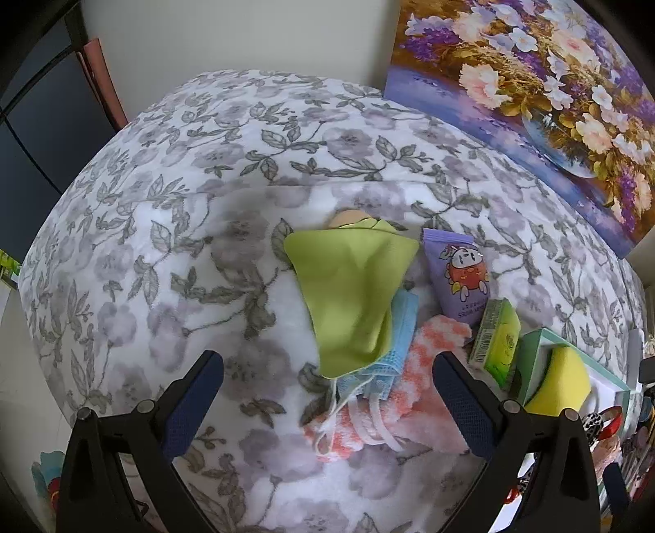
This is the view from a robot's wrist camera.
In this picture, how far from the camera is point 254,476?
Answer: 15.0 cm
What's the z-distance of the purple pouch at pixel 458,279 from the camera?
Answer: 18.7 cm
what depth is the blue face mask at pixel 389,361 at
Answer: 14.8 cm
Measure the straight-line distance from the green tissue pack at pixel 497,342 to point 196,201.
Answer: 31.4 cm
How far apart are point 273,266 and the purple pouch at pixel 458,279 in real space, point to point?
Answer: 15.9 cm
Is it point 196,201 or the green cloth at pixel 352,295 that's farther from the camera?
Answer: point 196,201
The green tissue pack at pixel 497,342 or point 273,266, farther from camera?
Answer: point 273,266
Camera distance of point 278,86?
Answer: 35.8 cm
